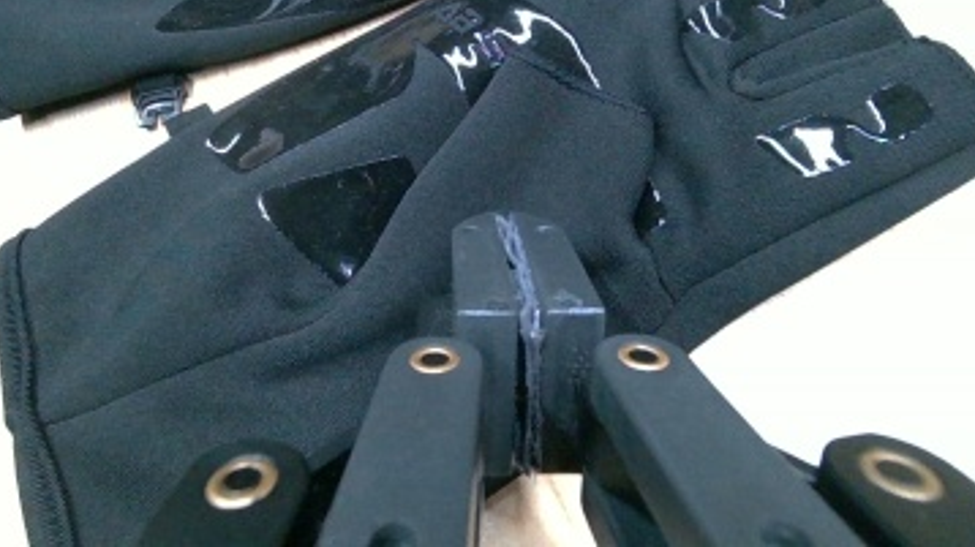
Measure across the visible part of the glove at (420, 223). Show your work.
Actual span ≈ 17.7 cm
Endpoints: (7, 392), (902, 27)
Span in the image = sqrt((902 - 7)^2 + (392 - 27)^2) = 967 px
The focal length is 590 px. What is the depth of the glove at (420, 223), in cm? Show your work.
Depth = focal length * actual span / span in the image = 590 * 17.7 / 967 = 10.8 cm
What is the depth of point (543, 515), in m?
0.092
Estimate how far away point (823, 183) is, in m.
0.109
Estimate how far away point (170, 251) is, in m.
0.106
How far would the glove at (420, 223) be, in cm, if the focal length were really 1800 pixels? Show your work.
Depth = focal length * actual span / span in the image = 1800 * 17.7 / 967 = 32.9 cm
